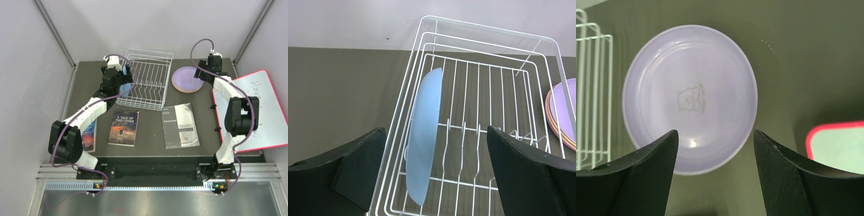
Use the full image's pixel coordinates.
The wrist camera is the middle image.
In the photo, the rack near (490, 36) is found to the right of the gripper.
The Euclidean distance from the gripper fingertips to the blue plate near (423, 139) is 4.1 cm.
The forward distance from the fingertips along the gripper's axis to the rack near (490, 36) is 35.6 cm.
